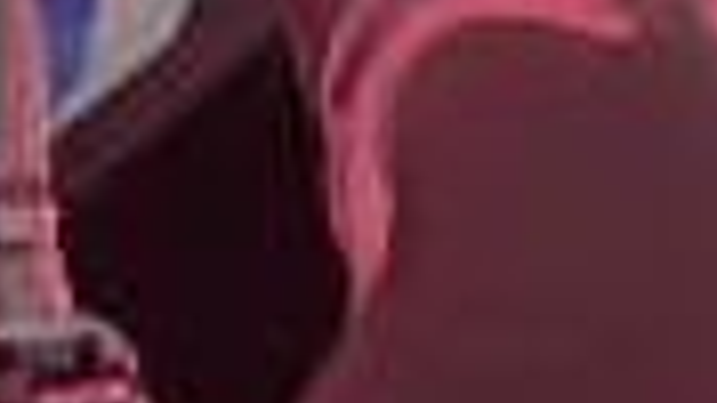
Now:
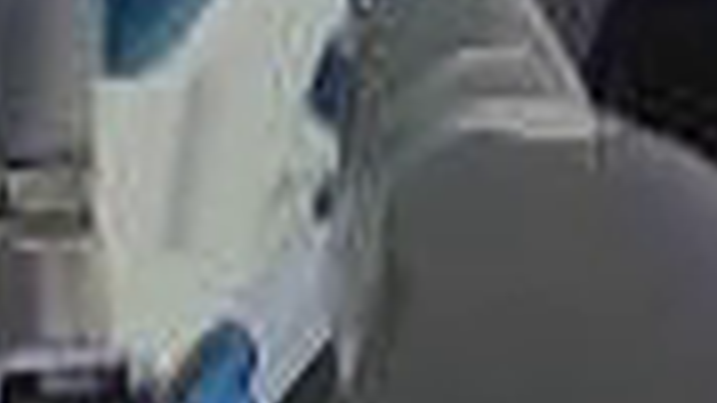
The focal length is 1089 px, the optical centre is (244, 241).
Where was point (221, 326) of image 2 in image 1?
out of view
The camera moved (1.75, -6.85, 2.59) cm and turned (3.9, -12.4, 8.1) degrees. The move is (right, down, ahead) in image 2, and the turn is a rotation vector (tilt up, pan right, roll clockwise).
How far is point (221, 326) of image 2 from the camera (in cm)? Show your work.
Match in image 1: out of view, so can't triangulate
Depth by eye: about 34.5 cm
